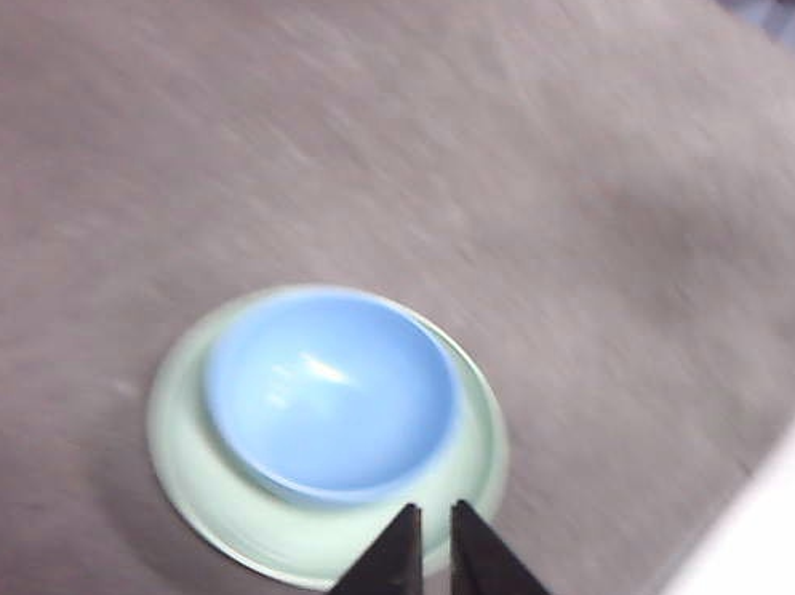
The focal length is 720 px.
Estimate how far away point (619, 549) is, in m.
0.441
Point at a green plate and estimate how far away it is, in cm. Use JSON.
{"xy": [299, 544], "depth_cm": 38.5}
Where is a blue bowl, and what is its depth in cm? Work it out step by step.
Location: (331, 392)
Edges: (258, 305), (406, 483)
Span in pixels = √((406 − 258)² + (483 − 305)²) = 231 px
Physical span ≈ 13.5 cm
Depth = focal length × physical span / span in pixels = 720 × 13.5 / 231 = 42.1 cm
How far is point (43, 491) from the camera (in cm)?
38.5
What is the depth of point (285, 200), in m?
0.567
